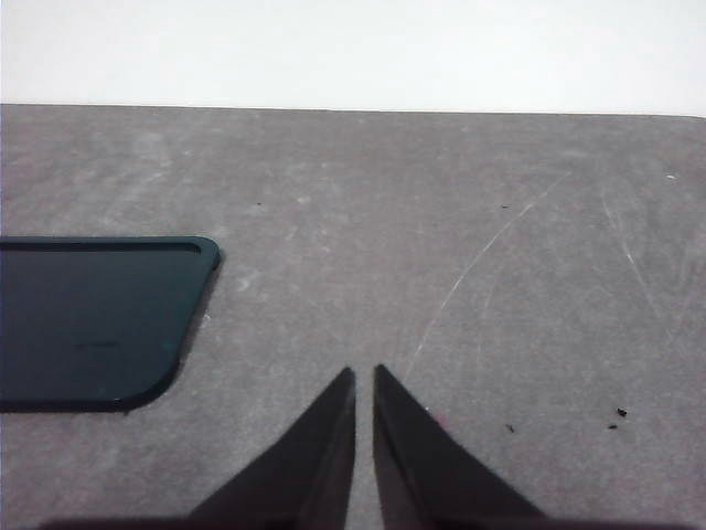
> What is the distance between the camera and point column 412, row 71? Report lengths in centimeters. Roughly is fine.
66 cm
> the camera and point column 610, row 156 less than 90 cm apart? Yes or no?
yes
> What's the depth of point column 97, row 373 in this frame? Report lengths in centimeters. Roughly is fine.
27 cm
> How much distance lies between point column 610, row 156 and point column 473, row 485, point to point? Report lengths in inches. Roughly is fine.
23 in
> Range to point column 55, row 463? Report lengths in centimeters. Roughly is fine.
23 cm
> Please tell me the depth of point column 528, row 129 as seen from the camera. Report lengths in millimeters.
648 mm
